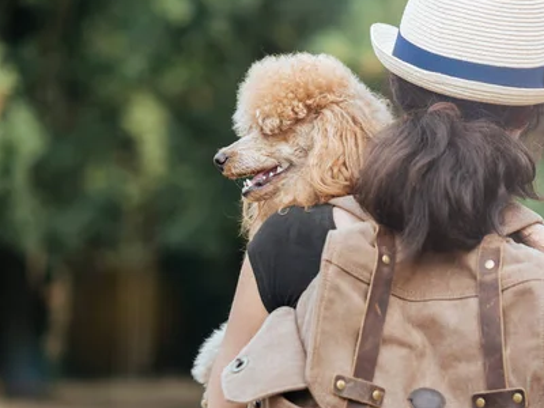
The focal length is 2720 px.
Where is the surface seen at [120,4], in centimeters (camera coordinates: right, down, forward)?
(-193, -253, 3456)

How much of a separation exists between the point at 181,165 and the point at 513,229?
31073 millimetres

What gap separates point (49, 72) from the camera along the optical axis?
1478 inches

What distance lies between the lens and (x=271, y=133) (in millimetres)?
5889

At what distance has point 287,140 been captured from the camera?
19.3 ft

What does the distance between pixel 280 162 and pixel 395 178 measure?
1.03 meters

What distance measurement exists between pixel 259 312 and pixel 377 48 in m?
0.76

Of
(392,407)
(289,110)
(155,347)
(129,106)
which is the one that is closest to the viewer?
(392,407)

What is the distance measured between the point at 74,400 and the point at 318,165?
3659 centimetres

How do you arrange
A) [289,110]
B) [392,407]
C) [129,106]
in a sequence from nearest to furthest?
1. [392,407]
2. [289,110]
3. [129,106]

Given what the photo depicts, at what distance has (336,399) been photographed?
4.56 m

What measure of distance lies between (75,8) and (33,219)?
5109 mm

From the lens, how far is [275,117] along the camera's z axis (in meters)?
5.86

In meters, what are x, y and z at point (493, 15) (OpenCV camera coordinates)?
(0.42, -0.36, 5.20)

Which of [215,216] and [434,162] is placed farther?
[215,216]

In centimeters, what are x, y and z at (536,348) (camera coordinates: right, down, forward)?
(45, 25, 462)

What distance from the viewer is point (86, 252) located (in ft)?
145

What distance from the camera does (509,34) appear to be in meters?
5.19

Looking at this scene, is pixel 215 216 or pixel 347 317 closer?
pixel 347 317

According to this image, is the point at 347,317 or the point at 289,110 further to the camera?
the point at 289,110

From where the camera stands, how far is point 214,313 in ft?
167

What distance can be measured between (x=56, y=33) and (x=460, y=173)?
3346cm

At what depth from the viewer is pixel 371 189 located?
475 cm
